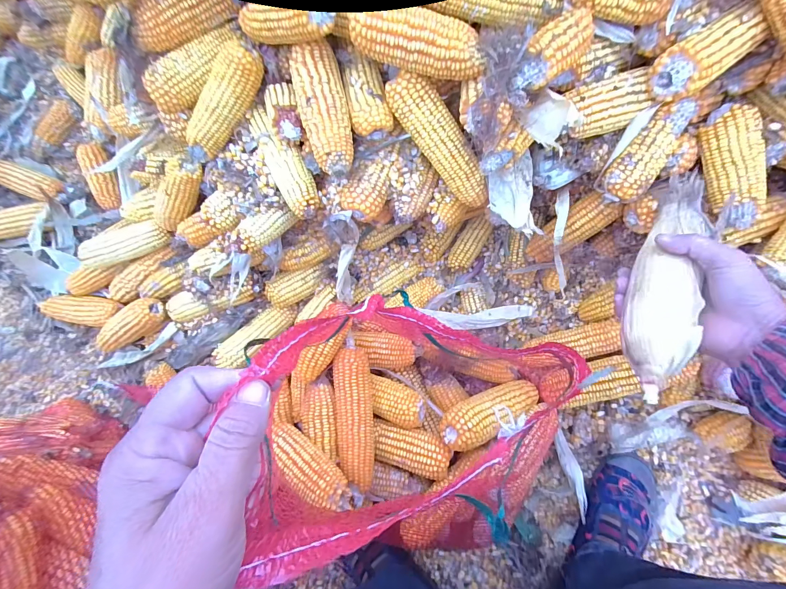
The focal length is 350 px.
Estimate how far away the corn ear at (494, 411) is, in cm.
49.2
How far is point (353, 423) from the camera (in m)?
0.449
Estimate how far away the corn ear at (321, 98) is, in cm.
39.7
